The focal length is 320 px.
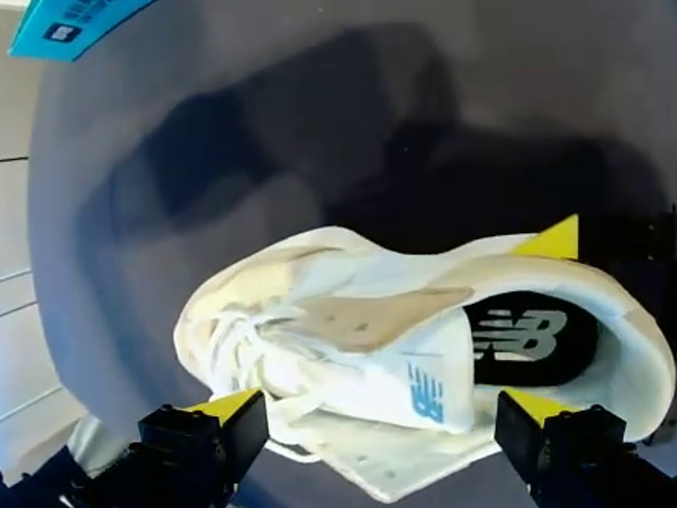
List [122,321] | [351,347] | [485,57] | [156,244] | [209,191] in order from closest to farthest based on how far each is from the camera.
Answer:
[351,347] → [485,57] → [209,191] → [156,244] → [122,321]

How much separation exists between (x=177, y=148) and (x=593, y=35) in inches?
13.24

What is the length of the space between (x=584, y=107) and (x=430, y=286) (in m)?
0.16

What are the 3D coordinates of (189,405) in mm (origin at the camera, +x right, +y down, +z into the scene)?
(-172, 163, 306)

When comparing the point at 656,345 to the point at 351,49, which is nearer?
the point at 656,345

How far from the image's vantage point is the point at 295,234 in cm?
22.3

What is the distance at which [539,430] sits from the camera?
64 millimetres

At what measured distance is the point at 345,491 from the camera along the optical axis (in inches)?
10.06

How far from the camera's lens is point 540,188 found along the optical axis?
0.536 feet

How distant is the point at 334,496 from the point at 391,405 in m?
0.24

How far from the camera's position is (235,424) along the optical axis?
3.31 inches

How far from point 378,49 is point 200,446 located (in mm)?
224

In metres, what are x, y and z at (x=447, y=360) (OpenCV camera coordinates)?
(0.037, 0.037, 0.103)

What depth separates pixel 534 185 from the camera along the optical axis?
16.5cm

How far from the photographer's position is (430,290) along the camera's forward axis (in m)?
0.11

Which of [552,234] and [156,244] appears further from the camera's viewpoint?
[156,244]

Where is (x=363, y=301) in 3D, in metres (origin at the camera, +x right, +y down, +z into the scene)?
(0.009, 0.017, 0.117)

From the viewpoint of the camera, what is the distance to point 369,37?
0.598ft

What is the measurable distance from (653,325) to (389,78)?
195mm

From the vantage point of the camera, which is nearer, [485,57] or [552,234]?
[552,234]

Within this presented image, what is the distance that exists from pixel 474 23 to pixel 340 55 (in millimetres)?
93

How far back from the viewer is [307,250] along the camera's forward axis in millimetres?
189

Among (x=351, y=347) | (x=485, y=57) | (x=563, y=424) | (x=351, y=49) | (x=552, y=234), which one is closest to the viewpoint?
(x=563, y=424)
